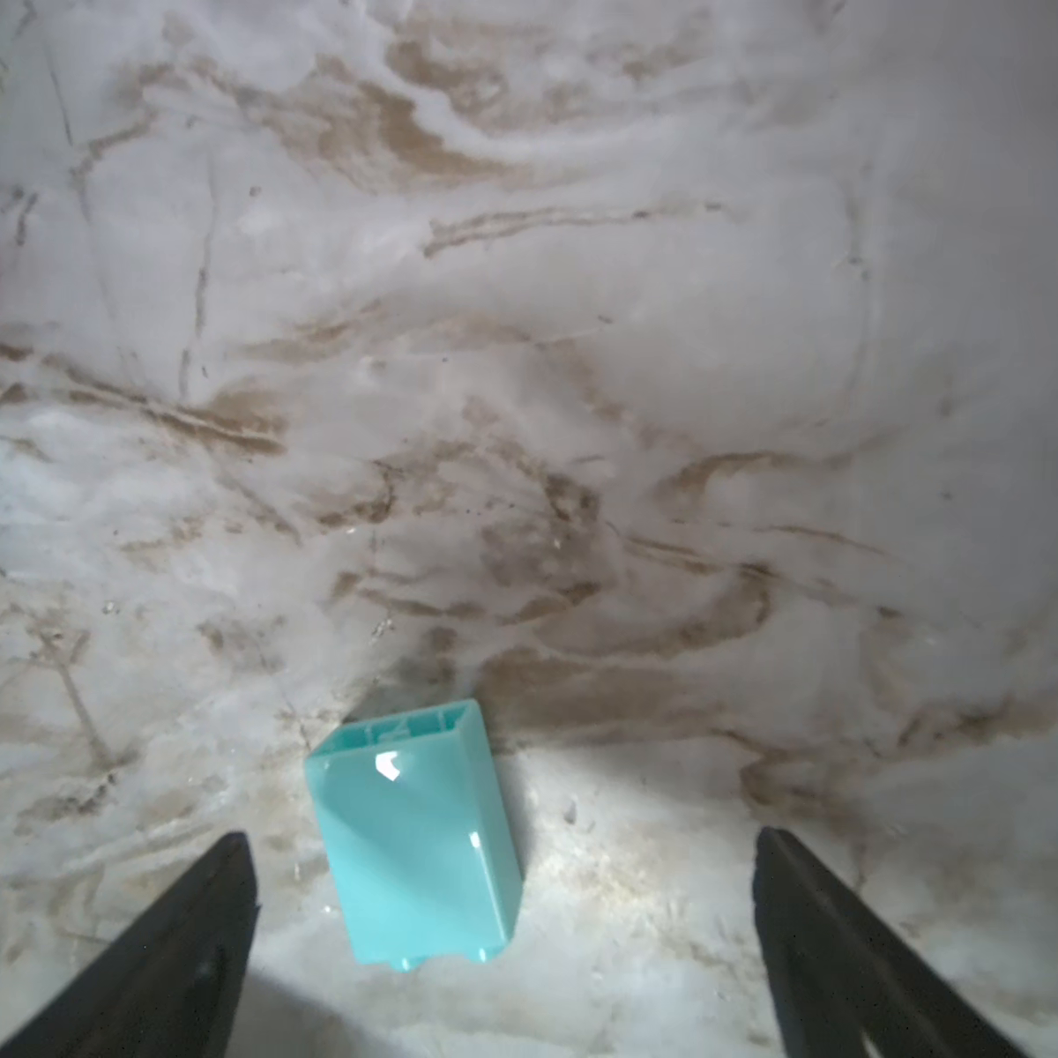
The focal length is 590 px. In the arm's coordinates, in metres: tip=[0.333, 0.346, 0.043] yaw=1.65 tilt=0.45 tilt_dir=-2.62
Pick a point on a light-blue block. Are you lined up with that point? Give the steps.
Light-blue block: at (406, 791)
Spot straight below the gripper: (535, 790)
Gap right in the image ≈ -0.021 m
Gap up in the image ≈ 0.006 m
Image right, in the arm's axes = (cos(yaw), sin(yaw)) = (cos(1.65), sin(1.65)) = (-0.079, 0.997)
Image up, in the arm's axes = (-sin(yaw), cos(yaw)) = (-0.997, -0.079)
Move = gap right * image right + gap up * image up = -0.021 * (-0.079, 0.997) + 0.006 * (-0.997, -0.079) = (-0.004, -0.021) m
Goal = tip + move = (0.333, 0.346) + (-0.004, -0.021) = (0.329, 0.325) m
Length of the move = sqrt((-0.004)^2 + (-0.021)^2) = 0.021 m
Lined up (within 0.02 m)? 0.021 >= 0.02, so no
